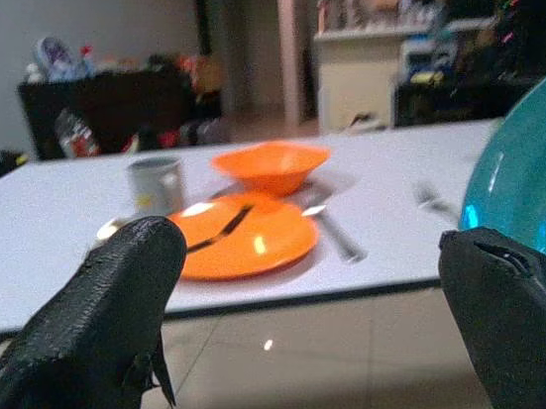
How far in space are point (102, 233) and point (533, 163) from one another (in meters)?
0.501

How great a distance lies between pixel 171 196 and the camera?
591 millimetres

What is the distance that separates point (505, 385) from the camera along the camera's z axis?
0.246 ft

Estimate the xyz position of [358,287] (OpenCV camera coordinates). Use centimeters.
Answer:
(8.5, 8.4, 40.1)

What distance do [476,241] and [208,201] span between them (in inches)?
23.18

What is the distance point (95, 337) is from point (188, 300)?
348 millimetres

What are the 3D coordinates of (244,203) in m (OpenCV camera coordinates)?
(-0.044, -0.001, 0.603)

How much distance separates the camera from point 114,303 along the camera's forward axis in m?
0.066

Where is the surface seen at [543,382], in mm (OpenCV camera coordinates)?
(44, 29, 64)

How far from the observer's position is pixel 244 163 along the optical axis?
2.383 ft

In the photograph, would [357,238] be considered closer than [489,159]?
No

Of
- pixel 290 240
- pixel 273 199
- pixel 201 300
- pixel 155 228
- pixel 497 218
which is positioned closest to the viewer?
pixel 155 228

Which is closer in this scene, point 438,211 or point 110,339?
point 110,339

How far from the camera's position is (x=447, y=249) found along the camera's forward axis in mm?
97

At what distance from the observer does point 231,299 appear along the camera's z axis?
1.275ft

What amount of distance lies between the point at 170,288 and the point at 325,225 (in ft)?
1.495

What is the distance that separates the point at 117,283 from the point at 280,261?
1.216ft

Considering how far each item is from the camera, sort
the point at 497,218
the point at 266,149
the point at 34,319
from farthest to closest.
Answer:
the point at 266,149
the point at 497,218
the point at 34,319

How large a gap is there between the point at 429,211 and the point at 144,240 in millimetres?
537

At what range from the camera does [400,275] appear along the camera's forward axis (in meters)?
0.415

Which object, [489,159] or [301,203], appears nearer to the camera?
[489,159]

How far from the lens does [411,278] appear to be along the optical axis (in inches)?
15.99

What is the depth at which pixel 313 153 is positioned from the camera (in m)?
0.708
